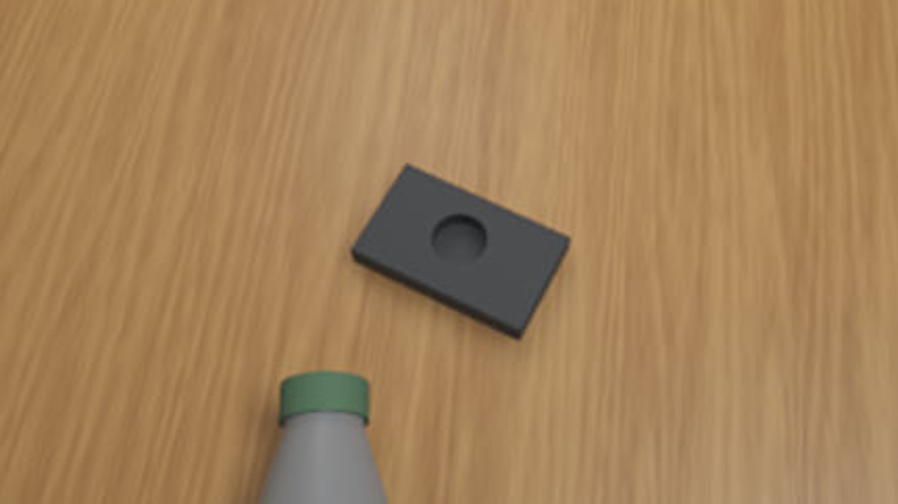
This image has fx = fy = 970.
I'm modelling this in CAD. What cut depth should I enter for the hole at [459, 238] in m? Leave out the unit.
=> 0.008
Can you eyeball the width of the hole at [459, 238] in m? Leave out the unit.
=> 0.021
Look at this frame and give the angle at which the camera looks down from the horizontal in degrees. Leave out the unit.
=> 64
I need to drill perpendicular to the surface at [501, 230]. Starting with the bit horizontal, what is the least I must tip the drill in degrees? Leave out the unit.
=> 90
